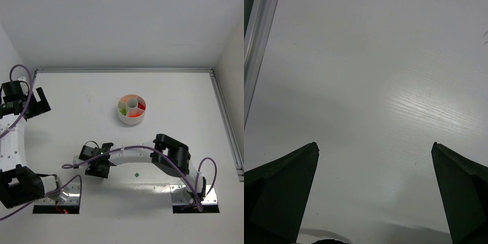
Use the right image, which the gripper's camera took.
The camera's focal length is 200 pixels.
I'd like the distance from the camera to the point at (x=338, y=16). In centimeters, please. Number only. 32.5
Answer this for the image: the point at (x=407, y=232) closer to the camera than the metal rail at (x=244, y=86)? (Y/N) N.
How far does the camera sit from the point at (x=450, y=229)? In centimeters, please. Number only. 10.8
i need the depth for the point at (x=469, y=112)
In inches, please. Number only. 14.2
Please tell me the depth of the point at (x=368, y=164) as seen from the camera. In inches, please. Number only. 14.4
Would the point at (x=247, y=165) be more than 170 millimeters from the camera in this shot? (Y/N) Y.
